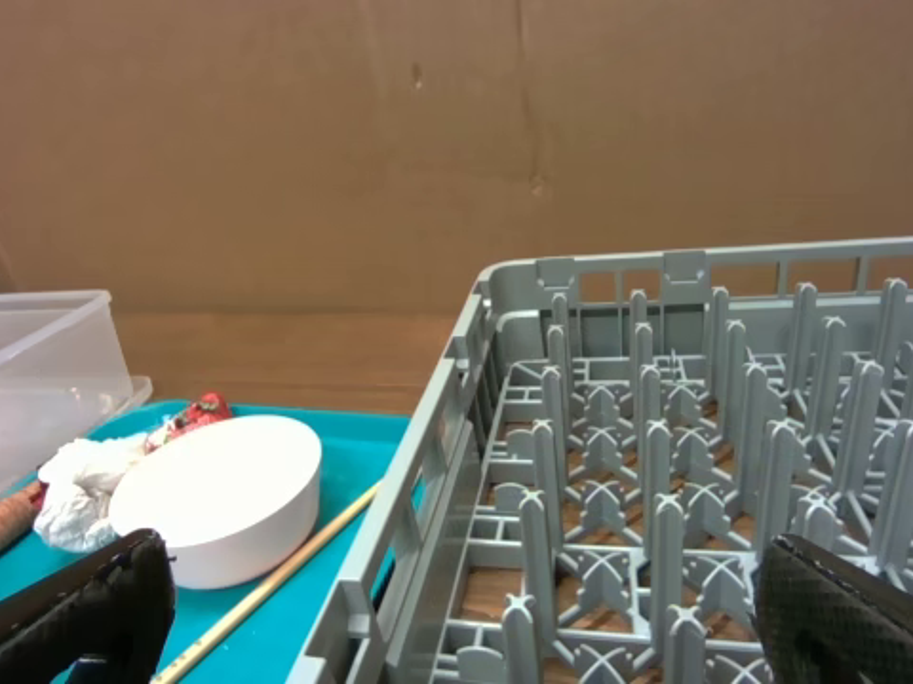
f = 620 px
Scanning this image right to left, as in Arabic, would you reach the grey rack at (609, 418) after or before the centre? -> before
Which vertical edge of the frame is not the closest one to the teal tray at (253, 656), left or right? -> right
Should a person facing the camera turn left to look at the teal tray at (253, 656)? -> no
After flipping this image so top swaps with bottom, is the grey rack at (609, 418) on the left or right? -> right
